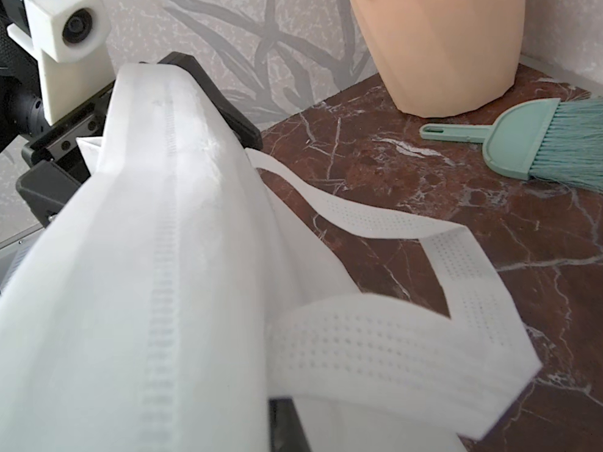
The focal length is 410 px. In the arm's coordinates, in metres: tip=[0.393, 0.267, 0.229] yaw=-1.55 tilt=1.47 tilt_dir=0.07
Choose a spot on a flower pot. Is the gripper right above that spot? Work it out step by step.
Flower pot: at (442, 26)
Spot straight below the gripper: (259, 405)
Error right in the picture ≈ 0.169 m
Error up in the picture ≈ 0.398 m
Picture right, in the arm's axes = (cos(yaw), sin(yaw)) = (cos(-1.55), sin(-1.55)) = (0.021, -1.000)
Picture up, in the arm's axes = (-sin(yaw), cos(yaw)) = (1.000, 0.021)
Move = error right * picture right + error up * picture up = 0.169 * (0.021, -1.000) + 0.398 * (1.000, 0.021) = (0.402, -0.161) m
Target = tip + move = (0.393, 0.267) + (0.402, -0.161) = (0.795, 0.106) m
Length of the move = sqrt(0.402^2 + (-0.161)^2) = 0.433 m
Lined up (within 0.02 m)? 0.433 >= 0.02, so no
